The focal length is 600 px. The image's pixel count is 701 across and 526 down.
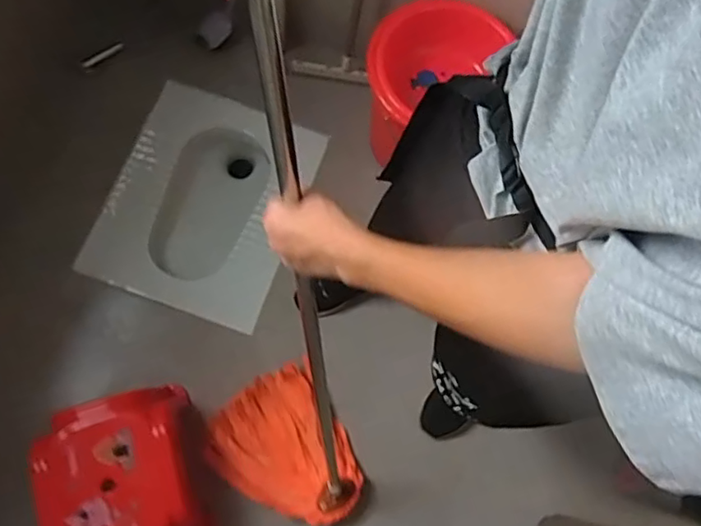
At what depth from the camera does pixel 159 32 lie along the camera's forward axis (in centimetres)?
162.9

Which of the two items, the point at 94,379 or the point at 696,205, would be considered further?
the point at 94,379

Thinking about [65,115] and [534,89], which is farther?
[65,115]

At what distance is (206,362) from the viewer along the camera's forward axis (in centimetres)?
146.1

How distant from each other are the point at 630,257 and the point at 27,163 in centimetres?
172.3

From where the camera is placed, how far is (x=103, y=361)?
136.4 cm

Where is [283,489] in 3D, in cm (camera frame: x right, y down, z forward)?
(-14.3, 48.7, 130.2)

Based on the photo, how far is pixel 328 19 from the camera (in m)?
1.492

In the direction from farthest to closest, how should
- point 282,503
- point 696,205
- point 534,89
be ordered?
point 282,503 > point 534,89 > point 696,205

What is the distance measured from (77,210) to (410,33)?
112.5cm

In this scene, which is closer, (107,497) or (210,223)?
(107,497)

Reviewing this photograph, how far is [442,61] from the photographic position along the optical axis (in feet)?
4.524

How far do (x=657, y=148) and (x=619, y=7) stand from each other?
77 mm

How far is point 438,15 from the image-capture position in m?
1.321

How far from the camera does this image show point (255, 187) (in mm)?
1566

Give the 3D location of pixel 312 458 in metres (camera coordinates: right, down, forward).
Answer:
(-0.082, 0.427, 1.321)

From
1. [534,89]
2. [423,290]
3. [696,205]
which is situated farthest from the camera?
[423,290]

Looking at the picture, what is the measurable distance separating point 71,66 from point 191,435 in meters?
0.989

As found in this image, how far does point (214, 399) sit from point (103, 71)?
918mm

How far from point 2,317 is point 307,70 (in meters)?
0.981

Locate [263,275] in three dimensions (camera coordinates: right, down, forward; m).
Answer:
(-0.218, 0.032, 1.513)

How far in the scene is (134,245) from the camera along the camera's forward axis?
1.524 metres

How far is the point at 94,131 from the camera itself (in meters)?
1.726
